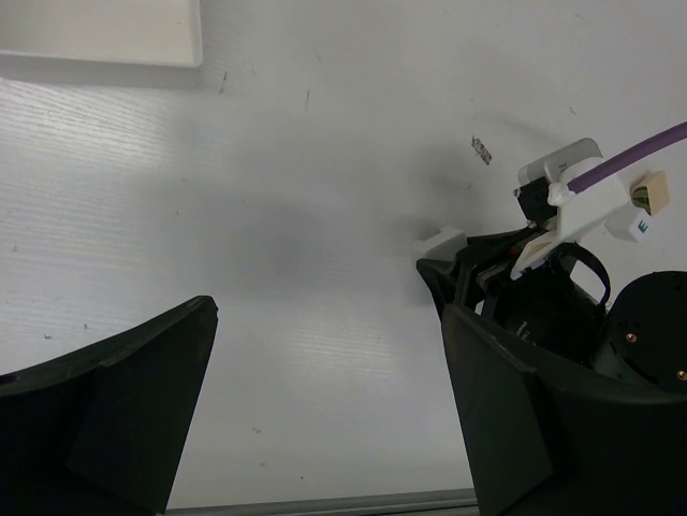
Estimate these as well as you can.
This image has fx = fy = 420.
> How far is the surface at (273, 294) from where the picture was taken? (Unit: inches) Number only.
14.2
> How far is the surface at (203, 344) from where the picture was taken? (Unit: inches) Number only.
5.5
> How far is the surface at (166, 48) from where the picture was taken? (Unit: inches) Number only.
11.3
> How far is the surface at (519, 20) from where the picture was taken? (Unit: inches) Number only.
14.8
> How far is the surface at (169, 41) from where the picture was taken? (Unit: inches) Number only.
11.3
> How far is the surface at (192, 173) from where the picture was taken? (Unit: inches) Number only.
12.4
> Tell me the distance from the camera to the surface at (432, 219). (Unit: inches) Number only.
15.7
